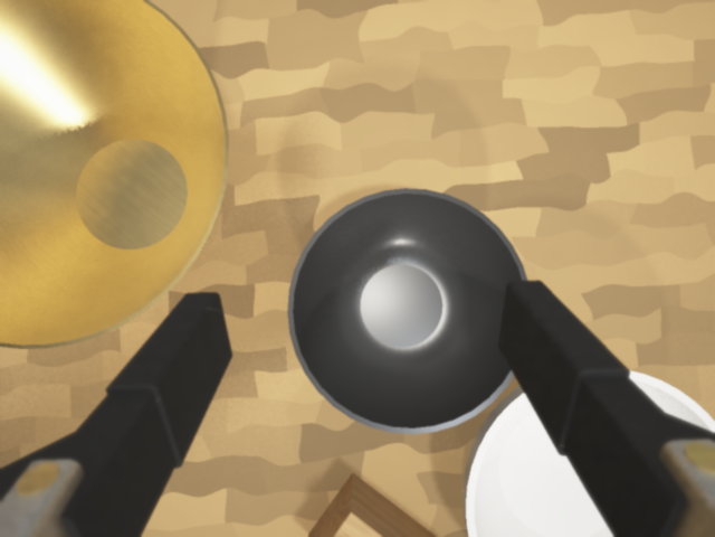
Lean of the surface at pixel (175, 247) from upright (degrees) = 39°
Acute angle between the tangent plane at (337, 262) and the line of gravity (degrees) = 41°
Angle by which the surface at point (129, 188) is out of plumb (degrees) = 90°
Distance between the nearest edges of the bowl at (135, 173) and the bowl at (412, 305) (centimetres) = 4.7cm
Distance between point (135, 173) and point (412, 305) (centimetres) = 20.5cm
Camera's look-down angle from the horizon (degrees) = 87°
